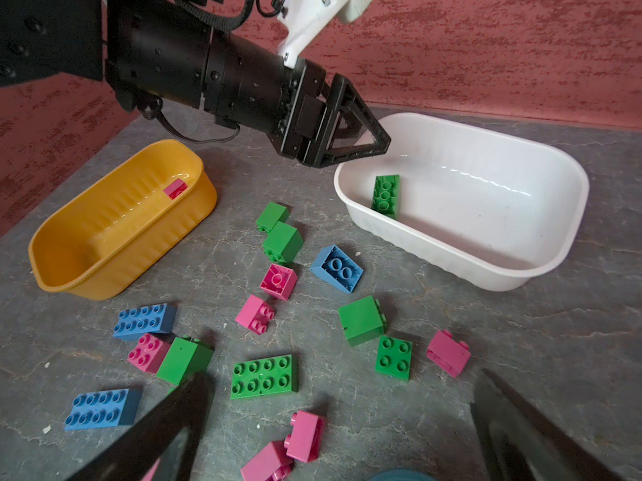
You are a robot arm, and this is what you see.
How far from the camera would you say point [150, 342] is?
It's about 328 mm away.
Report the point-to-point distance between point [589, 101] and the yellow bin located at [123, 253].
Roughly 669 mm.
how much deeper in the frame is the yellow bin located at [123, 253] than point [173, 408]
Estimated 284 mm.
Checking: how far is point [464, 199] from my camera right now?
I'd say 341 mm.
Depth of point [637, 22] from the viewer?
Approximately 279 mm.
